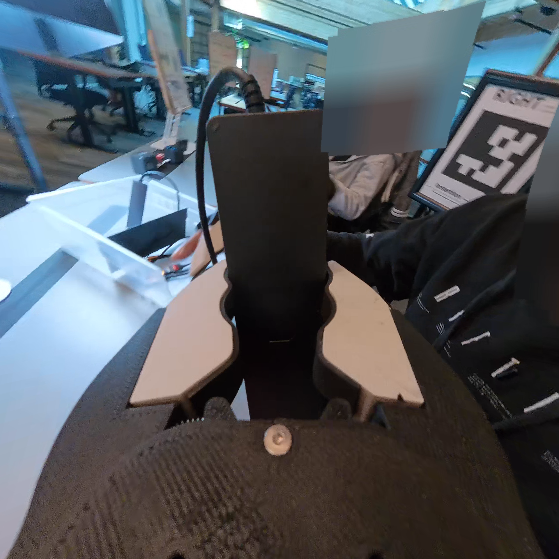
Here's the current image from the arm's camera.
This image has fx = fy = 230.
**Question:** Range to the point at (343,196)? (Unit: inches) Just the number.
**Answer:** 37.7

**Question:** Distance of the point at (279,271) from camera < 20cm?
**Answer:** Yes.

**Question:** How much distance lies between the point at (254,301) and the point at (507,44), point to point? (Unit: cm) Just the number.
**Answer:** 734.0

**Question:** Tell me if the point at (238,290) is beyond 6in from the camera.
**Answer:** No.

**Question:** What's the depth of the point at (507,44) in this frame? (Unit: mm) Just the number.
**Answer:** 4306

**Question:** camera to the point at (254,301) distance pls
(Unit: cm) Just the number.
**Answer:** 11.0

